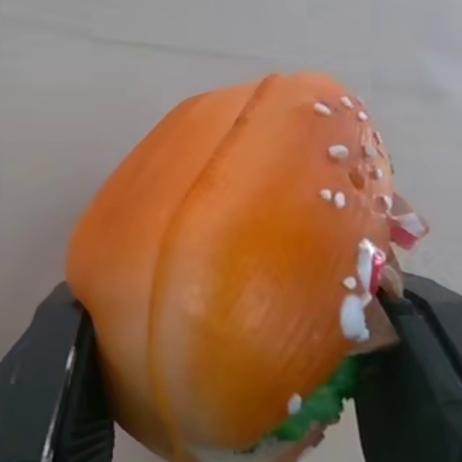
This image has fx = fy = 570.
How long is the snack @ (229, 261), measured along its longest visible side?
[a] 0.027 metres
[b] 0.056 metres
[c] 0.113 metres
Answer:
[b]
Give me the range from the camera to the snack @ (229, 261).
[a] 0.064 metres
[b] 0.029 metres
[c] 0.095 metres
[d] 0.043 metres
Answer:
[a]
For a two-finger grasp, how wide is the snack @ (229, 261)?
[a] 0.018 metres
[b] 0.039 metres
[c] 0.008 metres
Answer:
[b]
